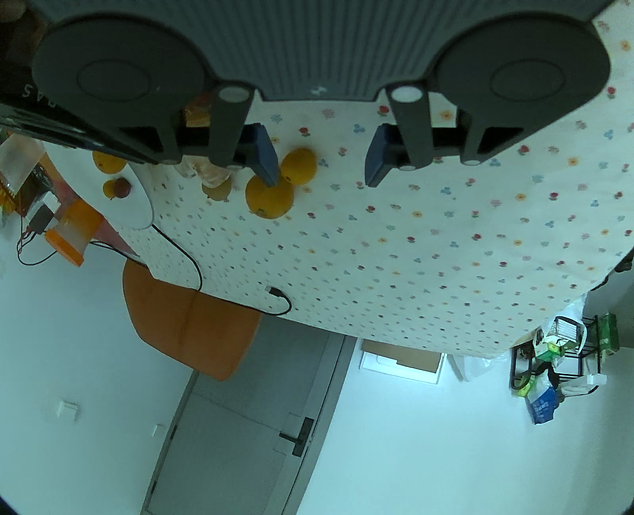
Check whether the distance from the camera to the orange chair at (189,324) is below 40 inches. yes
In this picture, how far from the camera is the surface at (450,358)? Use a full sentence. The surface at (450,358) is at a depth of 59.8 inches.
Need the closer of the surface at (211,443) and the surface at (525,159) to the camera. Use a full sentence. Between the surface at (211,443) and the surface at (525,159), the one more in the foreground is the surface at (525,159).
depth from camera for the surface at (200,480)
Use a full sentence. From the lens, the surface at (200,480) is about 48.2 inches away.
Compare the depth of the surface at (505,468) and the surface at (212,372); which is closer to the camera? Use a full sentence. In this photo, of the surface at (505,468) and the surface at (212,372), the one closer to the camera is the surface at (212,372).
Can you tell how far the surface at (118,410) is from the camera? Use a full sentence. From where the picture was taken, the surface at (118,410) is about 40.2 inches away.
